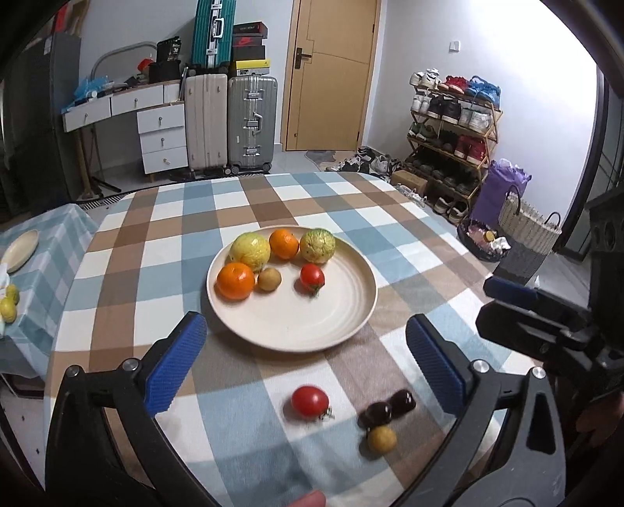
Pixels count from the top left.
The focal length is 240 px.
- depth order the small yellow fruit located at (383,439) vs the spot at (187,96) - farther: spot at (187,96)
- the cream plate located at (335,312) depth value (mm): 303
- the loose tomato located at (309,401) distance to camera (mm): 182
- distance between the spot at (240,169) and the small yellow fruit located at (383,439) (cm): 196.2
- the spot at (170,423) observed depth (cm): 15.9
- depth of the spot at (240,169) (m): 1.843
